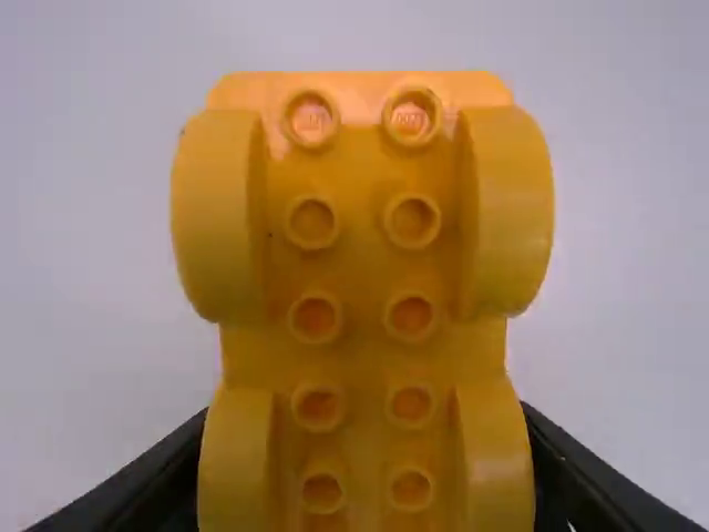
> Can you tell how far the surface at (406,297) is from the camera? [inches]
2.8 inches
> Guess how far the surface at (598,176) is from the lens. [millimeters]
186 millimeters
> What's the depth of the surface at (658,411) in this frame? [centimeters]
18.8 centimeters
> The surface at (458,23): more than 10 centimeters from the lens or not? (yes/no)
Yes
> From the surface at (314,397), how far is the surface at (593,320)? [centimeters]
15.7 centimeters
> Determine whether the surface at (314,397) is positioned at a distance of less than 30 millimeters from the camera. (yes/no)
No
